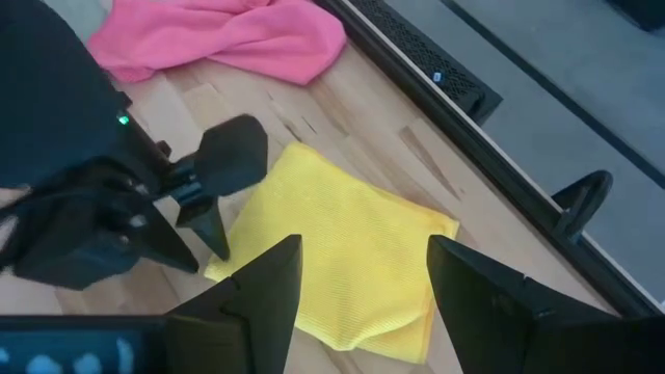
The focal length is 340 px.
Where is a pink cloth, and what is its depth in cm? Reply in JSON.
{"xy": [277, 37], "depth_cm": 40.5}
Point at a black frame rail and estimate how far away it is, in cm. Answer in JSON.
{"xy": [606, 278], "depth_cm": 32.0}
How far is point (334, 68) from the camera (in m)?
0.42
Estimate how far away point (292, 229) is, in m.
0.32
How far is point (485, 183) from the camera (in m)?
0.37
